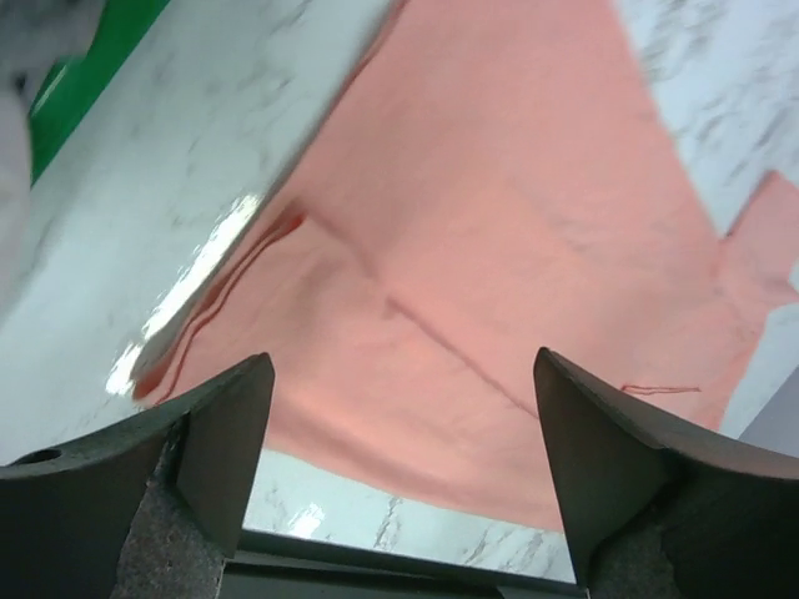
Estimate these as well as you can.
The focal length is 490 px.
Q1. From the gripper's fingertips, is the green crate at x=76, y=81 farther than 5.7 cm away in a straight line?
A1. yes

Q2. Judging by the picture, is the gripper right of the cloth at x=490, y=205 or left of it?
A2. left

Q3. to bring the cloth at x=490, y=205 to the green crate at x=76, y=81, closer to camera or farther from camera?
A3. closer

